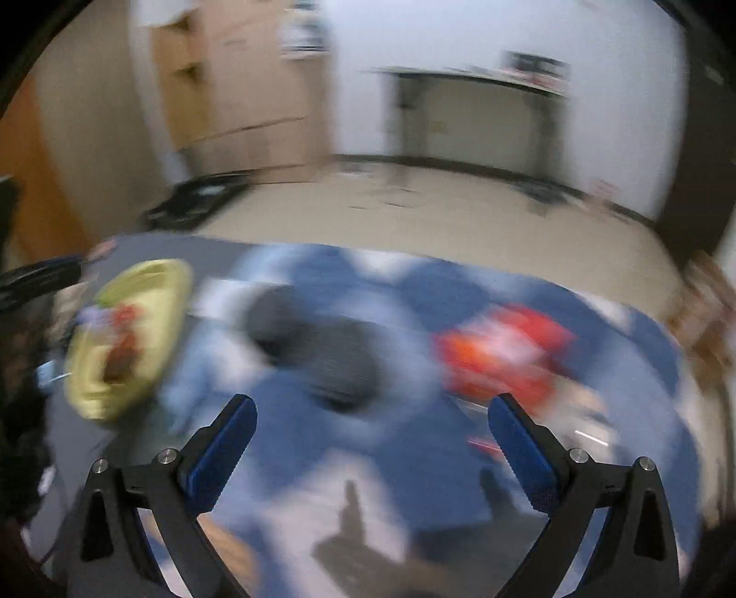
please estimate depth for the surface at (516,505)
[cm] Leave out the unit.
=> 17.8
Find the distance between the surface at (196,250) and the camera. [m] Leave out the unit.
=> 0.472
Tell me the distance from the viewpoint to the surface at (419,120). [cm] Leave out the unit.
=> 154.2
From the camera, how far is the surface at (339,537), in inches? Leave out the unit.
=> 7.2
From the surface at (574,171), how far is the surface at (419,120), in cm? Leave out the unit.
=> 107.4
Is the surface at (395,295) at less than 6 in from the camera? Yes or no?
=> no
